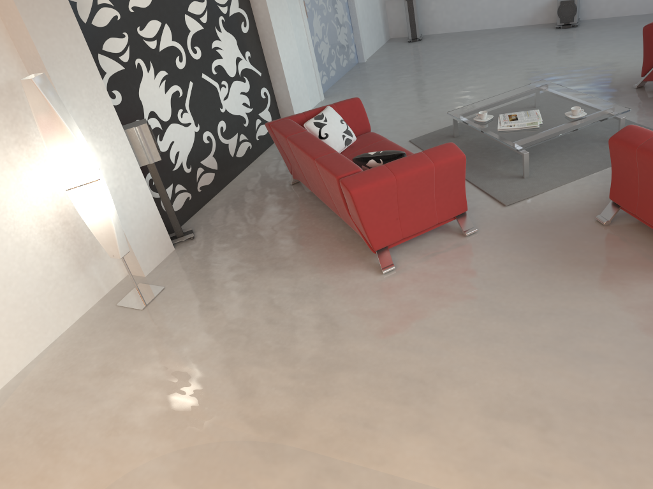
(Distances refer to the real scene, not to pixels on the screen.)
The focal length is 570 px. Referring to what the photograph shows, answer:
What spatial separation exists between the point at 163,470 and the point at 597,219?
328 cm

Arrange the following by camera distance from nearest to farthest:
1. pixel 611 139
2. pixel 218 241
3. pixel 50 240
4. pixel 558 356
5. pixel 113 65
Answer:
1. pixel 558 356
2. pixel 611 139
3. pixel 50 240
4. pixel 113 65
5. pixel 218 241

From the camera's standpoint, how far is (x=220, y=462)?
2981 mm

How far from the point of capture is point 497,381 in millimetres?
3044

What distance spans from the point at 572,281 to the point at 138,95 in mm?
3656

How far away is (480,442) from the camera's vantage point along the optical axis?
2.76m

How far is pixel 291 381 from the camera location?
11.0 ft

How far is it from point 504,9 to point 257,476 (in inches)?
308

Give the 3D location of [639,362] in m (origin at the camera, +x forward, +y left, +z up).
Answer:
(2.95, -1.64, -0.62)

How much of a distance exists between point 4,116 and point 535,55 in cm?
614

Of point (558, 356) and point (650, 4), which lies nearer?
point (558, 356)

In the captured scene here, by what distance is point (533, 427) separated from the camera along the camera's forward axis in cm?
277

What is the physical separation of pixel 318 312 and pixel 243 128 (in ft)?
9.51

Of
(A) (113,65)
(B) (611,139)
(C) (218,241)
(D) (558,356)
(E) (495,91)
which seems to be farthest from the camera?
(E) (495,91)

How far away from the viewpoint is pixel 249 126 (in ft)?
20.1

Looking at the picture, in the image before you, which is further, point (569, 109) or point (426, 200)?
point (569, 109)

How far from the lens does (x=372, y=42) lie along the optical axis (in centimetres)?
876

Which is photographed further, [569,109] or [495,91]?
[495,91]

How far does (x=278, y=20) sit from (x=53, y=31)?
284 centimetres

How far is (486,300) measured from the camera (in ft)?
11.8

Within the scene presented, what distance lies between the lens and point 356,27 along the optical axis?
27.2 feet

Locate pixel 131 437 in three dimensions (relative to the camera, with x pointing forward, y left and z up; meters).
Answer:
(3.26, 1.13, -1.11)

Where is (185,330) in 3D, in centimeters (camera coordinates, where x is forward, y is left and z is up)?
(398, 99, -61)
